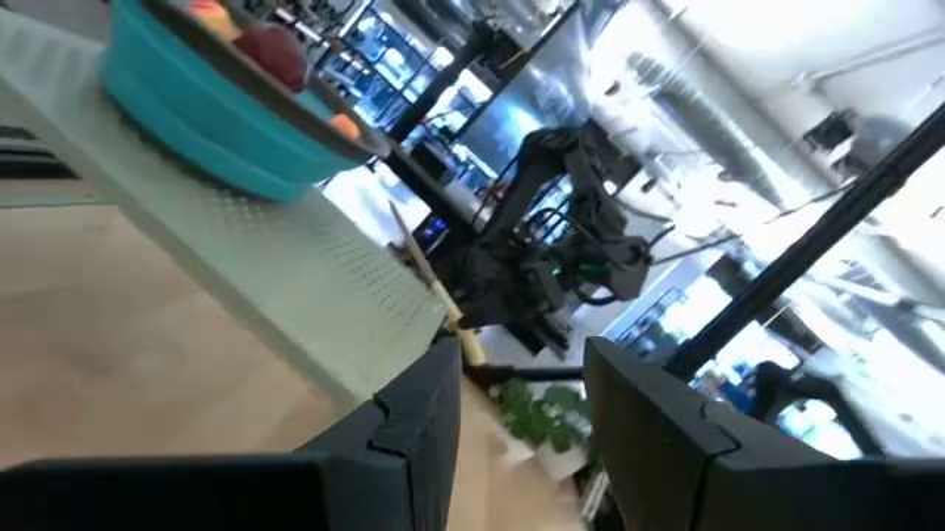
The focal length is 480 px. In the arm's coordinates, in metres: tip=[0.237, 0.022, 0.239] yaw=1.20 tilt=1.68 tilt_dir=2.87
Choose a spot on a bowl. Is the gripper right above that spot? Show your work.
Bowl: at (247, 130)
Where the gripper would land: below the image
Offset right in the image ≈ -0.145 m
Offset up in the image ≈ 0.170 m
Image right, in the arm's axes = (cos(yaw), sin(yaw)) = (cos(1.20), sin(1.20)) = (0.362, 0.932)
Image up, in the arm's axes = (-sin(yaw), cos(yaw)) = (-0.932, 0.362)
Move = offset right · image right + offset up · image up = -0.145 · (0.362, 0.932) + 0.170 · (-0.932, 0.362) = (-0.211, -0.074) m
New position = tip + move = (0.237, 0.022) + (-0.211, -0.074) = (0.026, -0.052) m
Distance to move = √((-0.211)² + (-0.074)²) = 0.224 m
Lined up (within 0.02 m)? 0.224 ≥ 0.02, so no
